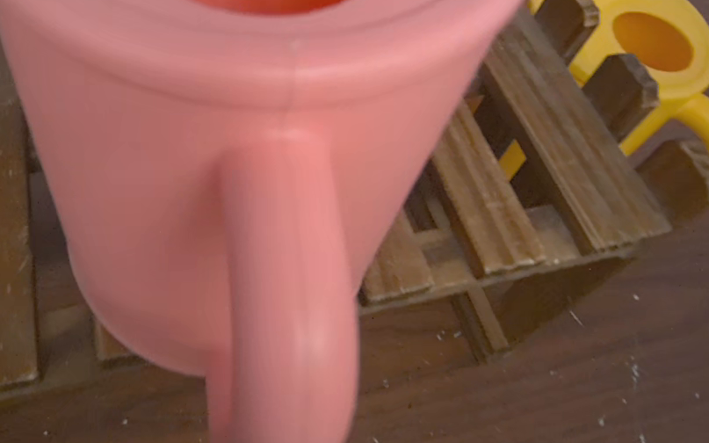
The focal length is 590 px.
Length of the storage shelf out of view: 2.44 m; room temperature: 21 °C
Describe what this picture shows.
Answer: A pink plastic container with a handle is seen close up in front of a brown slatted wooden object, with a yellow plastic item behind it, all on a dark wood-grain surface.
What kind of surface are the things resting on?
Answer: A dark brown wood-grain surface
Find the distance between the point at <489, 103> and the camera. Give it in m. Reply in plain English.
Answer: The distance between the lens and the point at <489, 103> is 0.245 metres.
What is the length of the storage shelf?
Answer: 2.44 m
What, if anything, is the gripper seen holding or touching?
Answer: No gripper fingers are visible, so it can't be seen holding or touching anything.
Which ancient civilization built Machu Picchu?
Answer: The Inca civilization built Machu Picchu.
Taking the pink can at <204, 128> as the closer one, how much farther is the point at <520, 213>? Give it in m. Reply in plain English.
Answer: The offset in depth of the point at <520, 213> relative to the pink can at <204, 128> is 0.142 metres.
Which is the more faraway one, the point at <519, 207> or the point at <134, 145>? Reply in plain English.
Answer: From the camera's viewpoint, the farther of the point at <519, 207> and the point at <134, 145> is the point at <519, 207>.
